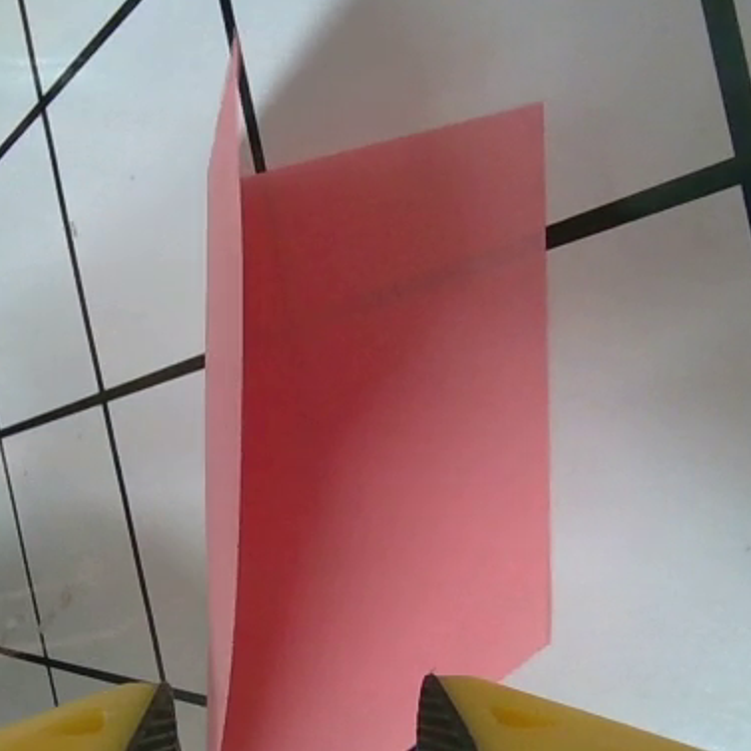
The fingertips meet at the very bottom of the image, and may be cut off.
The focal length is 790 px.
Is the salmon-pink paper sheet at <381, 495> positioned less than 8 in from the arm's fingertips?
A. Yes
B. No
A
